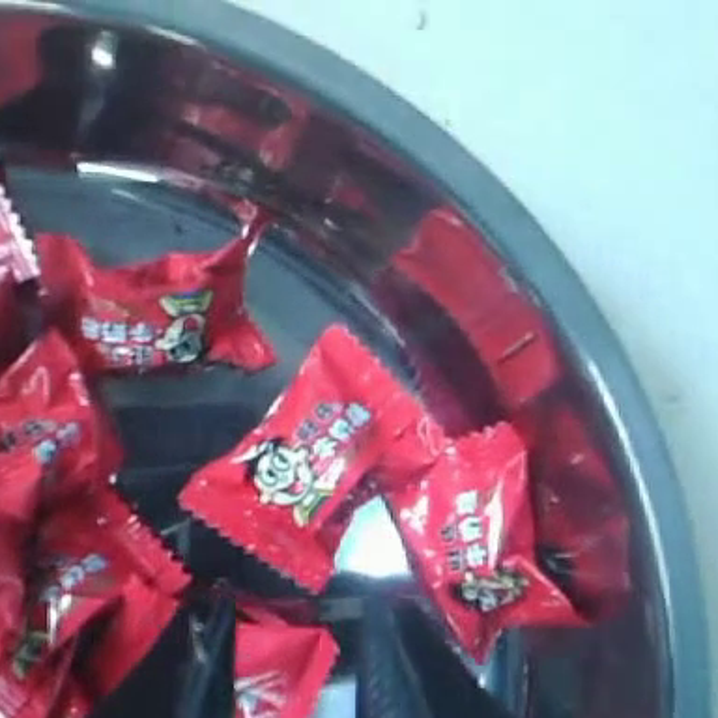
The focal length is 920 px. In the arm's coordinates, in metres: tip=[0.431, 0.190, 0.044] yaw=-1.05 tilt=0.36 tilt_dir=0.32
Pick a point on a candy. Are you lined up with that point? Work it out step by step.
Candy: at (344, 421)
Going straight down, the gripper lands at: (278, 576)
Gap right in the picture ≈ 0.012 m
Gap up in the picture ≈ 0.030 m
Picture right, in the arm's axes = (cos(yaw), sin(yaw)) = (cos(-1.05), sin(-1.05)) = (0.498, -0.867)
Picture up, in the arm's axes = (-sin(yaw), cos(yaw)) = (0.867, 0.498)
Move = gap right × picture right + gap up × picture up = 0.012 × (0.498, -0.867) + 0.030 × (0.867, 0.498) = (0.032, 0.005) m
Goal = tip + move = (0.431, 0.190) + (0.032, 0.005) = (0.463, 0.195) m
Distance to move = √(0.032² + 0.005²) = 0.032 m
Lined up (within 0.02 m)? 0.032 ≥ 0.02, so no
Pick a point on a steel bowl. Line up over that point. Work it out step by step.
Steel bowl: at (129, 113)
Going straight down, the gripper lands at: (278, 576)
Gap right in the picture ≈ -0.029 m
Gap up in the picture ≈ 0.085 m
Picture right, in the arm's axes = (cos(yaw), sin(yaw)) = (cos(-1.05), sin(-1.05)) = (0.498, -0.867)
Picture up, in the arm's axes = (-sin(yaw), cos(yaw)) = (0.867, 0.498)
Move = gap right × picture right + gap up × picture up = -0.029 × (0.498, -0.867) + 0.085 × (0.867, 0.498) = (0.059, 0.067) m
Goal = tip + move = (0.431, 0.190) + (0.059, 0.067) = (0.490, 0.257) m
Distance to move = √(0.059² + 0.067²) = 0.089 m
Lined up already (within 0.02 m)? 0.089 ≥ 0.02, so no
